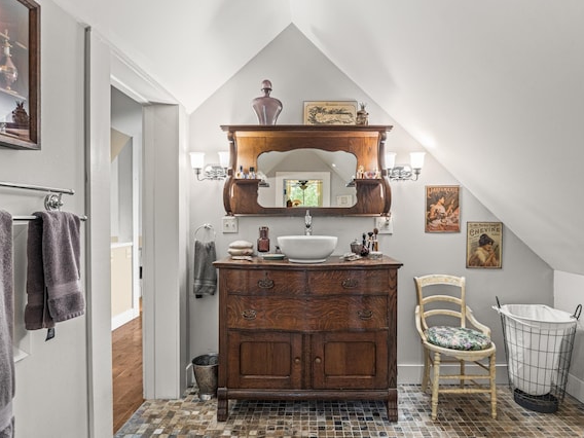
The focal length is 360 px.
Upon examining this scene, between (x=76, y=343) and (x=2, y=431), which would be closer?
(x=2, y=431)

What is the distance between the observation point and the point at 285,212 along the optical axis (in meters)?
2.72

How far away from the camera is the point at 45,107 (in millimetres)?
1311

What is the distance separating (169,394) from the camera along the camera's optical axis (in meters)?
2.56

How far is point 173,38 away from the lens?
1.96 meters

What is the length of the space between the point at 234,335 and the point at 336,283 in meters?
0.71

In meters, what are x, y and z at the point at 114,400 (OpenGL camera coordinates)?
(-1.22, -1.25, -2.55)

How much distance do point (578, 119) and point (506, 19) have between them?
1.46ft

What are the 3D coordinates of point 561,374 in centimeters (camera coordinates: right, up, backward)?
(173, -100, -225)

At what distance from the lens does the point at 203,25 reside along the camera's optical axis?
6.69 feet

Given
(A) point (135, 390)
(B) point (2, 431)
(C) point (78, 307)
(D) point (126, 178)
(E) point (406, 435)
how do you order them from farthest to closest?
(D) point (126, 178) > (A) point (135, 390) > (E) point (406, 435) > (C) point (78, 307) > (B) point (2, 431)

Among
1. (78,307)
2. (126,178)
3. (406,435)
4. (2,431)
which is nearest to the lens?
(2,431)

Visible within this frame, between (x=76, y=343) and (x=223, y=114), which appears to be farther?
(x=223, y=114)

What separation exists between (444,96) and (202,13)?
1.37 m

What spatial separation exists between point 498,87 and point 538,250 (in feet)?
5.37

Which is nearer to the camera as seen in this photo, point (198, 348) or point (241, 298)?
point (241, 298)

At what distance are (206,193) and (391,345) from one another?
1.70m

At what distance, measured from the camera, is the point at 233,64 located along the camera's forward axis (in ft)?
8.70

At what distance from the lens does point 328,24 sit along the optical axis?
2.29 meters

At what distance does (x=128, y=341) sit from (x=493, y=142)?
365cm

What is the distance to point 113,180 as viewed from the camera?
4.61 m

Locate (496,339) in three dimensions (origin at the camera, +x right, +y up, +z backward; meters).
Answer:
(1.56, -0.92, -2.70)

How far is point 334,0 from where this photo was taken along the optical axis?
2.00m
